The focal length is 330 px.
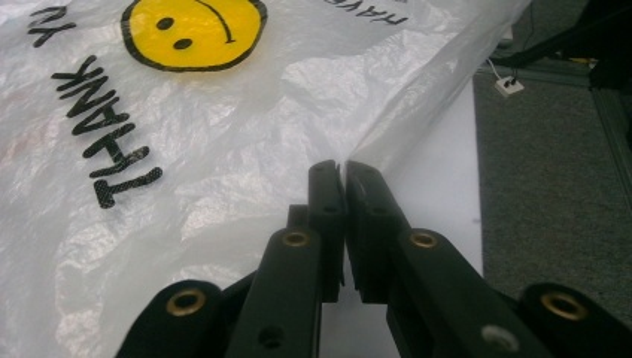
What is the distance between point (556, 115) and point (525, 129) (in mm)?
137

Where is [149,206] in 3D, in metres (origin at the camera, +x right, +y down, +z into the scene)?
(-0.062, 0.010, 0.120)

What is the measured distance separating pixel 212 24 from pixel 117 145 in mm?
98

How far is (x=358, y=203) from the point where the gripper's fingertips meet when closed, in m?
0.030

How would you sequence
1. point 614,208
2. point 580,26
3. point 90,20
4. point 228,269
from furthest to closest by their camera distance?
point 580,26 → point 614,208 → point 90,20 → point 228,269

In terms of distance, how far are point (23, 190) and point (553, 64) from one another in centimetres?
152.9

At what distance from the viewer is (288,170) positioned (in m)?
0.132

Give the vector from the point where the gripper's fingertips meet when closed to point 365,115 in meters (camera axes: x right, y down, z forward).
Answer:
(0.014, -0.035, 0.036)

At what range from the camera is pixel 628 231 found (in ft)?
2.766

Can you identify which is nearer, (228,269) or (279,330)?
(279,330)

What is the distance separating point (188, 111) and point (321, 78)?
2.74 inches

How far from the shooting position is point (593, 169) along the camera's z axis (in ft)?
3.135

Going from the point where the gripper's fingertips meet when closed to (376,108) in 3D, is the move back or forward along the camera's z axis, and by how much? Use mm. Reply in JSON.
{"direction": "forward", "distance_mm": 38}

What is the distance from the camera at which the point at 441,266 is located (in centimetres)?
6.1

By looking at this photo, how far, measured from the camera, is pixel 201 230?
11.2cm

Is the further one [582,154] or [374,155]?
[582,154]

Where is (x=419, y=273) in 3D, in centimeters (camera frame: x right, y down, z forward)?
(1.9, 1.7, 5.9)

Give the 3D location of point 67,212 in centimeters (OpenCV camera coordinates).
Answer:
(-9.3, 1.3, 12.1)

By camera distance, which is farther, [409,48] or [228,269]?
[409,48]

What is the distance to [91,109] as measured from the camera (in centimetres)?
16.9

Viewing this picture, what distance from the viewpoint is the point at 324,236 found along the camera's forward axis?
0.078 m

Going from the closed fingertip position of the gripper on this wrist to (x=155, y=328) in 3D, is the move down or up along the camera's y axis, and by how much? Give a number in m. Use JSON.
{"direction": "down", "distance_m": 0.017}

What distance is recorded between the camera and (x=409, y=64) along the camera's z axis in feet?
0.545

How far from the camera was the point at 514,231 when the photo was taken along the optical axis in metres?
0.859

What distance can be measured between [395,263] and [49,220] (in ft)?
0.410

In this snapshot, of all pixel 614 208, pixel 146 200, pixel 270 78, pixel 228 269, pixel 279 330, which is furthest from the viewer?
pixel 614 208

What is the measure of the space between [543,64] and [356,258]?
1.470m
